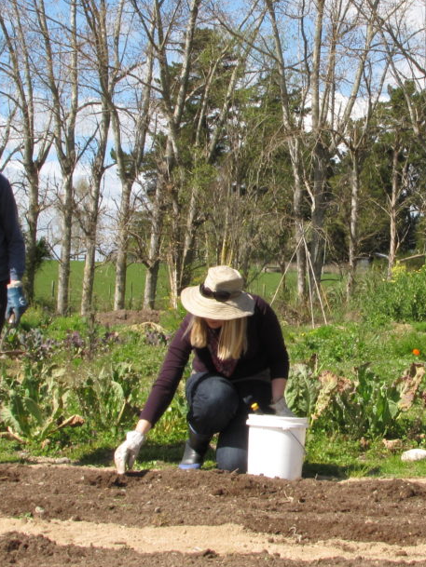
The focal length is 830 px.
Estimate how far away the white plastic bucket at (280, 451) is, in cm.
399.6
